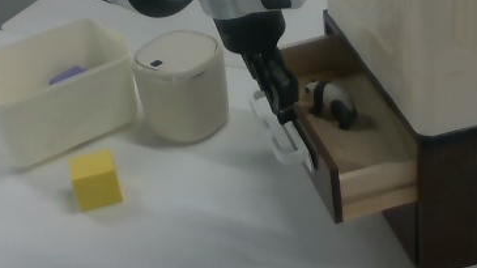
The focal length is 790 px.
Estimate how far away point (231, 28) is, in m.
0.843
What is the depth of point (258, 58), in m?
0.881
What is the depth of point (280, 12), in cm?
86.1
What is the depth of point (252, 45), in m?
0.855
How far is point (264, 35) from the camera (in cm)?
85.1
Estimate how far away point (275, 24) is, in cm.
85.3
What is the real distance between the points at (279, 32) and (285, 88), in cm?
6.1
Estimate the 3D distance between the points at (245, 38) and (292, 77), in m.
0.068
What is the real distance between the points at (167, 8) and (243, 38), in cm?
13.2
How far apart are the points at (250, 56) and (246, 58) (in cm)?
0.5
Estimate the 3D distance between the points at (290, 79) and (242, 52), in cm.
6.0
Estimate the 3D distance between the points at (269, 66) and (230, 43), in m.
0.050
